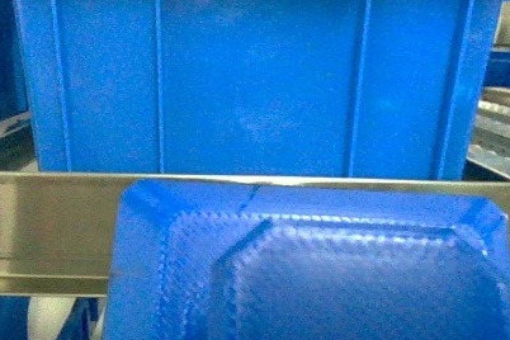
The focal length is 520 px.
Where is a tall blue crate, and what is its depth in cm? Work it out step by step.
Position in the image: (240, 70)
Opposite edges: (22, 48), (489, 58)
Size in the image = √((489 − 22)² + (58 − 48)²) = 467 px
Physical size ≈ 31.2 cm
Depth = focal length × physical size / size in the image = 520 × 31.2 / 467 = 34.7 cm
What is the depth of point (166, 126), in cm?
35.7
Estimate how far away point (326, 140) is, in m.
0.362
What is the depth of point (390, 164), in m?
0.372
